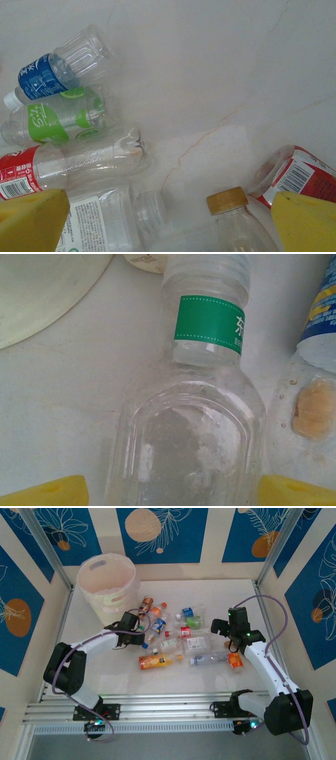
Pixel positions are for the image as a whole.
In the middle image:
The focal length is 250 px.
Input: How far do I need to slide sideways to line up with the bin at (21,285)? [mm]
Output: My estimate is 59 mm left.
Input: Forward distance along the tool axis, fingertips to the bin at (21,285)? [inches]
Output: 1.4 in more.
